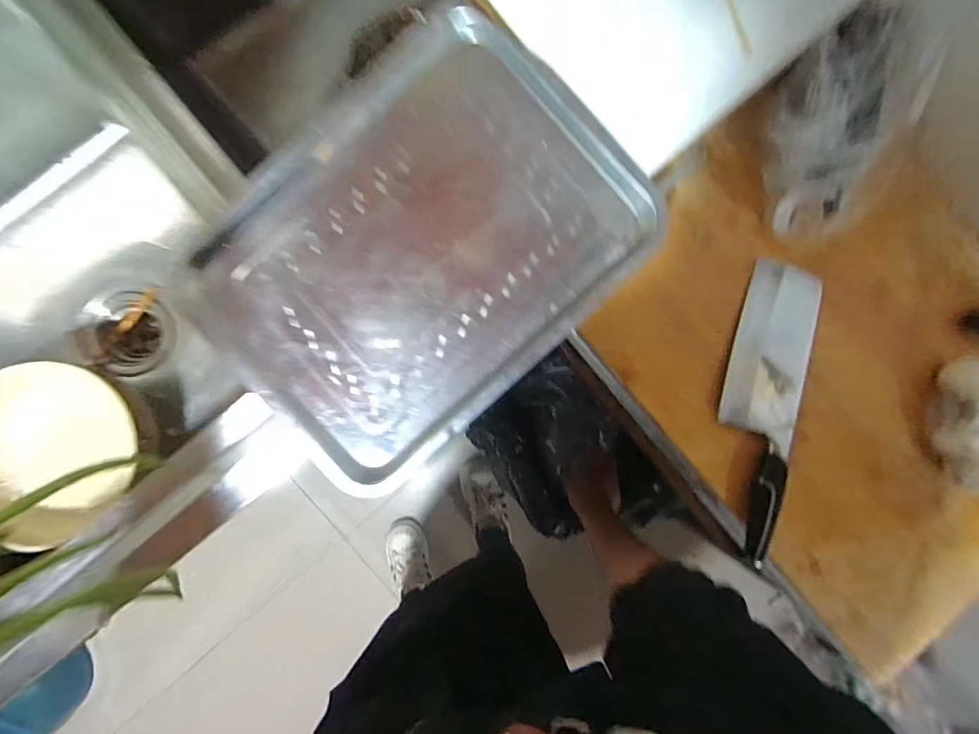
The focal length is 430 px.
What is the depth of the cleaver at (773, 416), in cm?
43.4
